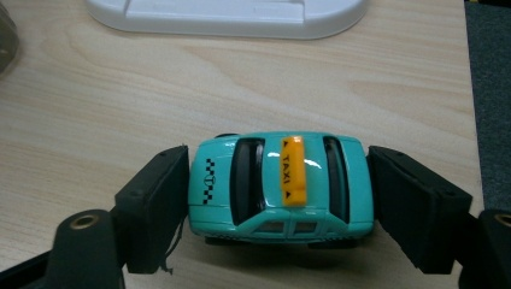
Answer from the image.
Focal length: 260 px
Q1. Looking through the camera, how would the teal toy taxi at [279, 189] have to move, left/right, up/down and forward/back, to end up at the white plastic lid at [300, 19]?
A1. right: 1.6 centimeters / up: 7.6 centimeters / forward: 5.9 centimeters

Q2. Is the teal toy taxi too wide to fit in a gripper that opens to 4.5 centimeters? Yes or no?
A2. no

